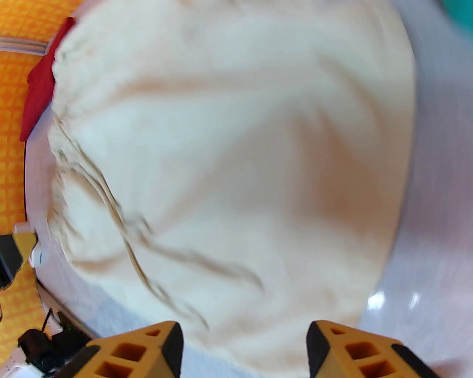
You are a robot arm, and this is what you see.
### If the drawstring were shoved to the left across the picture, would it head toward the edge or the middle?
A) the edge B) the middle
A)

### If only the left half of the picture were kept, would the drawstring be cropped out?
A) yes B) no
B)

